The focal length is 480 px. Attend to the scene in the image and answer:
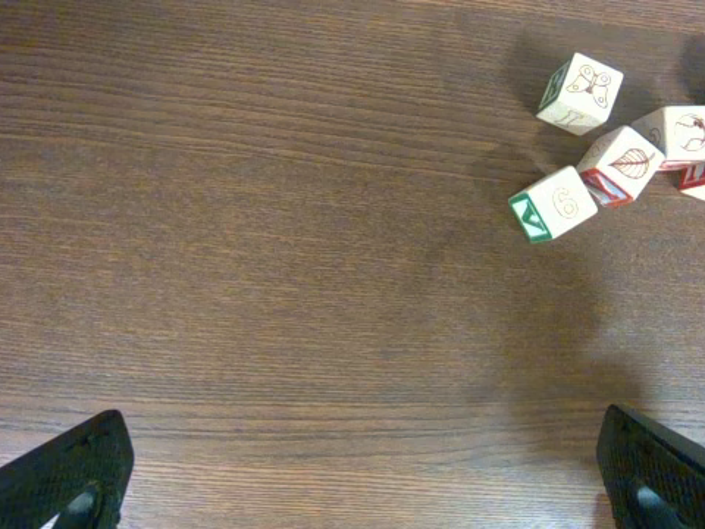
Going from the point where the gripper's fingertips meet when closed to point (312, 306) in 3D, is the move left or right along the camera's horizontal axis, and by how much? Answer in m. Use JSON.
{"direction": "left", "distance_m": 0.025}

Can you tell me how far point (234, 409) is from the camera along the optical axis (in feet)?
0.889

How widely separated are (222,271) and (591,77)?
23.1 cm

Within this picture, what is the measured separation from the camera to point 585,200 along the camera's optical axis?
254 mm

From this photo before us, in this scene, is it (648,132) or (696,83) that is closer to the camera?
(648,132)

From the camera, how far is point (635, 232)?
28.6 centimetres

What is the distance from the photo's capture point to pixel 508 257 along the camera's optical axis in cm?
28.2

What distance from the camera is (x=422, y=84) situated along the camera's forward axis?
0.930ft

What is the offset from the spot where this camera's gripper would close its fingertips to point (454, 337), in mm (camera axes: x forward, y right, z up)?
(183, 58, -9)

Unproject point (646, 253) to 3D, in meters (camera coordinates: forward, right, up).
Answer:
(0.286, 0.182, 0.007)

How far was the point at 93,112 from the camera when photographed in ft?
0.899

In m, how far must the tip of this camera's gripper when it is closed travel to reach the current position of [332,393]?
0.184

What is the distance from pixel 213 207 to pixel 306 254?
0.059 metres

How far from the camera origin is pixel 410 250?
27.9cm

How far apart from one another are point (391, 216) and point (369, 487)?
0.157m

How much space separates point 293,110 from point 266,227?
7.0 cm

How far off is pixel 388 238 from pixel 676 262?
18.0 cm

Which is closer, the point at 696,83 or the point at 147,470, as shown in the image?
the point at 147,470

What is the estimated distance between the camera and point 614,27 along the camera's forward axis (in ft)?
0.953

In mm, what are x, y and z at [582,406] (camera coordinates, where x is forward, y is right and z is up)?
(281, 138, -85)

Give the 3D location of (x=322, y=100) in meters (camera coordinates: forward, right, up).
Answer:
(0.280, -0.017, 0.096)

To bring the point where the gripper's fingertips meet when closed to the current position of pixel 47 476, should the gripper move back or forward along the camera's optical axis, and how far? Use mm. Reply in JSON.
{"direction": "back", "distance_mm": 22}

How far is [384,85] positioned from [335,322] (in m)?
0.142

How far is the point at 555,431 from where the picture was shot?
279 mm
